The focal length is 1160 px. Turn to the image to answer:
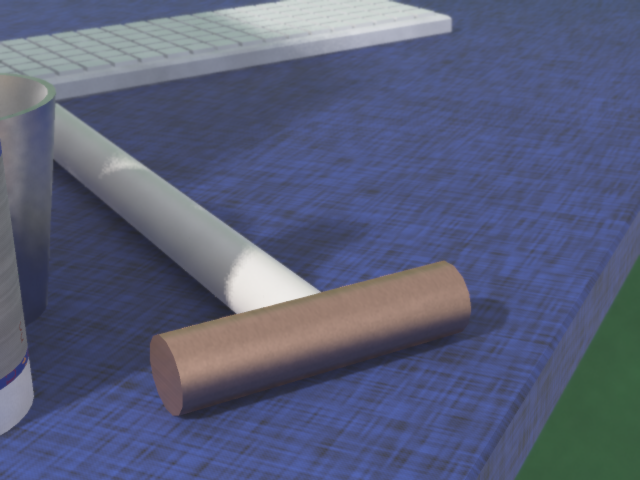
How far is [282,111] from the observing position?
0.698m

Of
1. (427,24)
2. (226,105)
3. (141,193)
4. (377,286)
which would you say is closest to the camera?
(377,286)

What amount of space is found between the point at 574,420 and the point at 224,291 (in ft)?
2.773

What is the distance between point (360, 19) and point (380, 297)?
50.3 centimetres

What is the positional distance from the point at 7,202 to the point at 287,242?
0.556 ft

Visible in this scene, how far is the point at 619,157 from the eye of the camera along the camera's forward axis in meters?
0.603

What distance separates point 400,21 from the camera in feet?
2.844

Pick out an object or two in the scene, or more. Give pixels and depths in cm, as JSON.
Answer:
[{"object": "hammer", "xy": [252, 280], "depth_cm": 41.2}]

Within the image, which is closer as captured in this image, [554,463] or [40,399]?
[40,399]

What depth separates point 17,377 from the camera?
367mm

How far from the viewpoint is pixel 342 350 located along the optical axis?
38.5 cm

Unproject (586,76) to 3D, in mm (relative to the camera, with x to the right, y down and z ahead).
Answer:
(174, -107, 759)

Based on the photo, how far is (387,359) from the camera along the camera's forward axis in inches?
15.89

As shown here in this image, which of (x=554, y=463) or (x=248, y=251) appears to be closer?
(x=248, y=251)

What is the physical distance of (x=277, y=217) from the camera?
1.751 feet

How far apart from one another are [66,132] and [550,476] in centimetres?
81.0

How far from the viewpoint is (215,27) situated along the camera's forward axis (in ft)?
2.784

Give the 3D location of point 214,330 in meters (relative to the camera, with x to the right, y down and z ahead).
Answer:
(-0.034, 0.029, 0.369)
